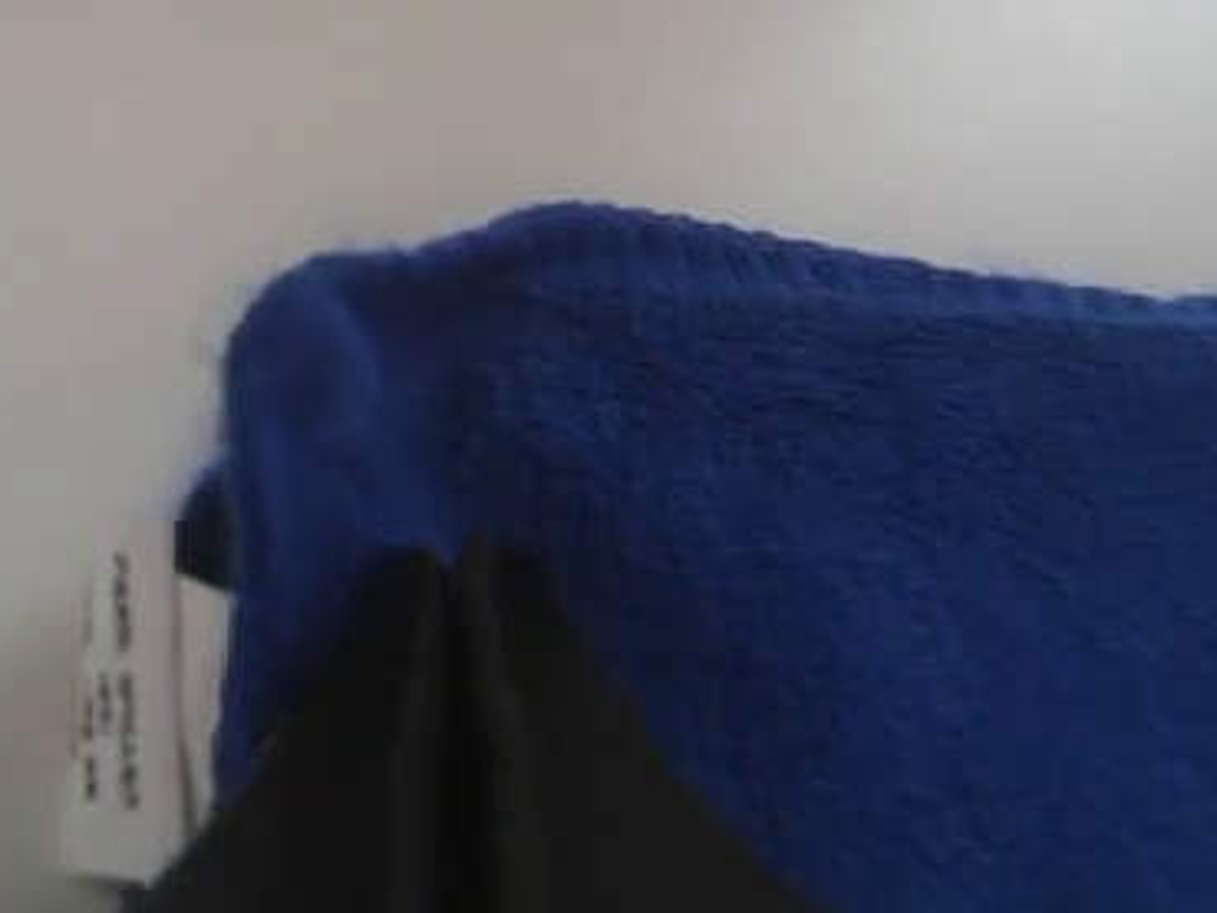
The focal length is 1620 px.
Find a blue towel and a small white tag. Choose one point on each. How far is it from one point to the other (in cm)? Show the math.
Blue towel: pixel (1053, 614), depth ≈ 14.9 cm
Small white tag: pixel (123, 802), depth ≈ 13.5 cm
Gap in the image plane ≈ 8.3 cm
Depth gap = 14.9 − 13.5 = 1.4 cm
Straight-line distance = √(gap in the image plane² + depth gap²) = √(8.3² + 1.4²) = 8.4 cm
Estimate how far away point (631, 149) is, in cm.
17.9
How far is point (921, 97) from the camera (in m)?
0.190
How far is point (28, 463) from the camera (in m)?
0.152
